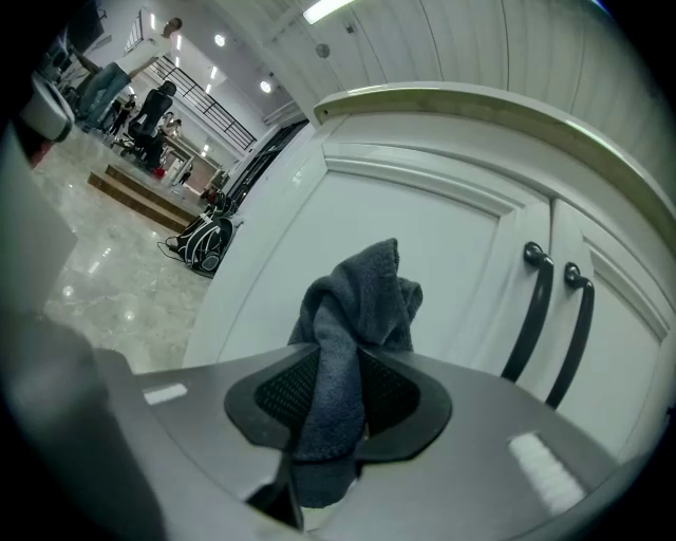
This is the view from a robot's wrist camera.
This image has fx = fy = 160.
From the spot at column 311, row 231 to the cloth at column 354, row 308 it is 3.6 in.
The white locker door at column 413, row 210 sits 4.7 in from the camera.
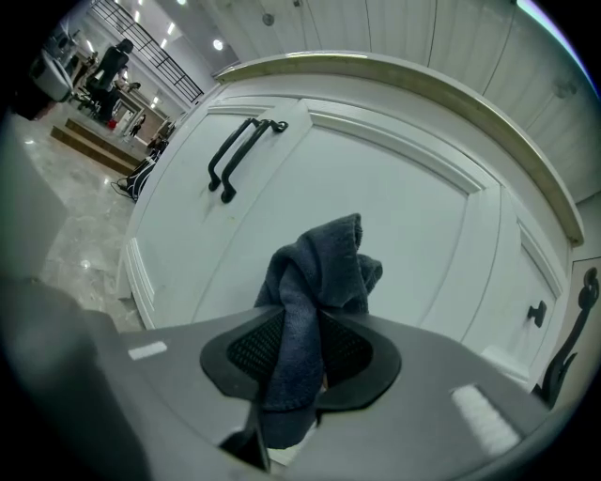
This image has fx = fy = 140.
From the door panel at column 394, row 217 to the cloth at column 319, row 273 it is 3.0 in.
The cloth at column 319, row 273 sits 3.9 in from the camera.
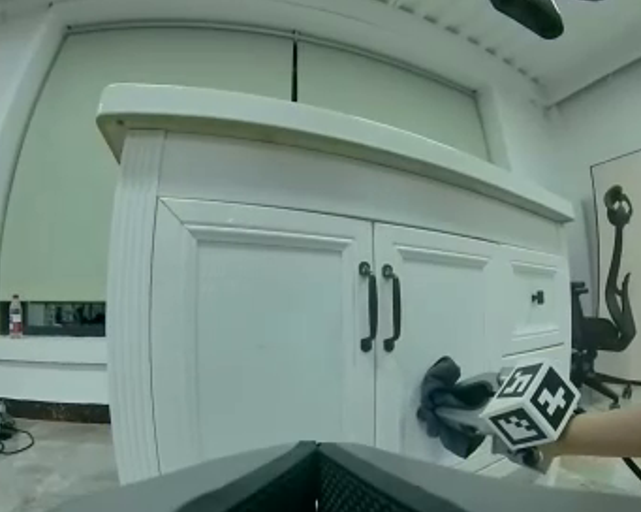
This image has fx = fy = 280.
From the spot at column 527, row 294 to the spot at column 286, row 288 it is 20.2 in.
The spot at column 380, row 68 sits 82.1 in from the camera.
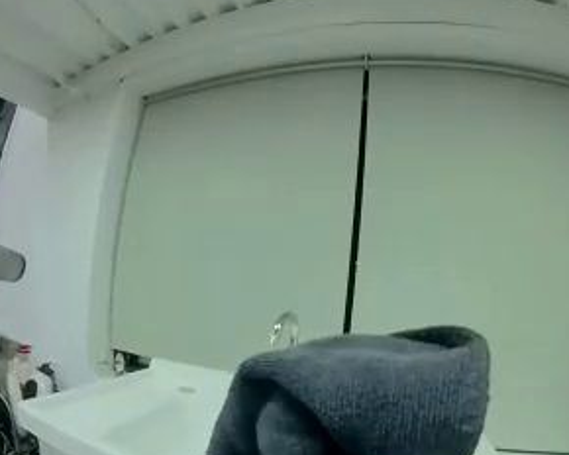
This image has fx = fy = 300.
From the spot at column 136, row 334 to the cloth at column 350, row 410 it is 83.3 in.
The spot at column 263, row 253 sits 64.3 in from the camera.
